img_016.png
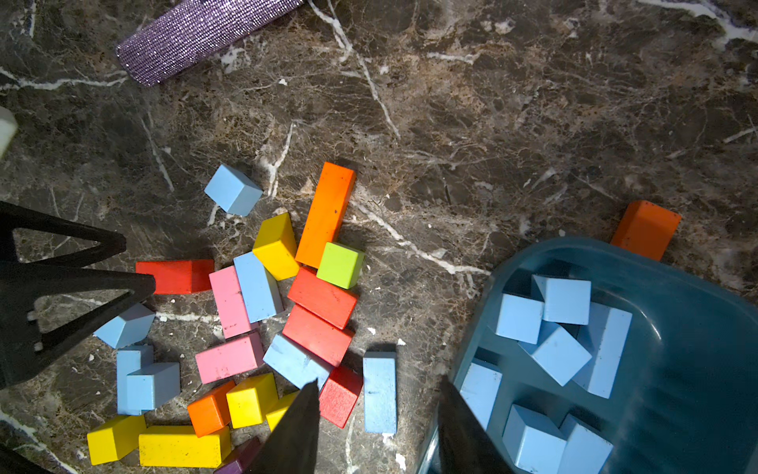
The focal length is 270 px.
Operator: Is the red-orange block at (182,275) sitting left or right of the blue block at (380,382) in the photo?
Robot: left
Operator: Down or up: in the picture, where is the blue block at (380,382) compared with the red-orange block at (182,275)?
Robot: down
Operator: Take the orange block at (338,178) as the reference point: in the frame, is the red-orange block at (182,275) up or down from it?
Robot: down
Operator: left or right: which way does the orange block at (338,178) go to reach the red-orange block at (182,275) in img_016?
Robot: left
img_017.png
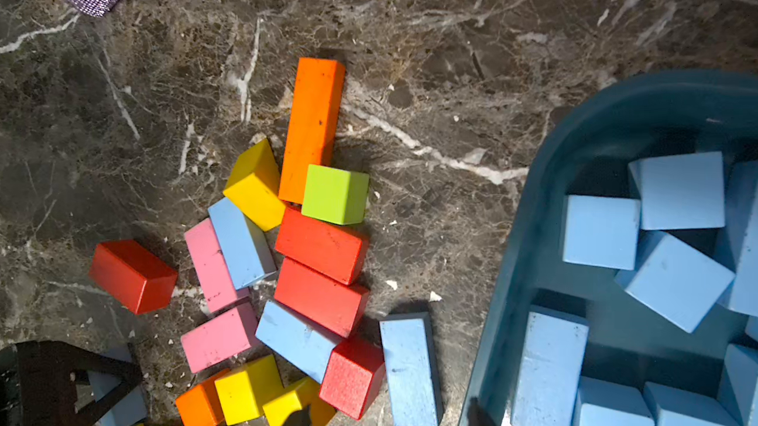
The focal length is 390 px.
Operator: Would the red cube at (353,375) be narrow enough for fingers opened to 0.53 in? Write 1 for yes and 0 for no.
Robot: 0
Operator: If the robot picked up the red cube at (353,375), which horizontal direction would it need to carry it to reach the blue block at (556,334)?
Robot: right
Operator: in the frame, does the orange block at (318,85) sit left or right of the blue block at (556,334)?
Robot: left
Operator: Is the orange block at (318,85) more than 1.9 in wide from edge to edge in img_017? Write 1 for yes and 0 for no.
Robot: 0
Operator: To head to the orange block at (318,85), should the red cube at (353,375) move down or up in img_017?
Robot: up
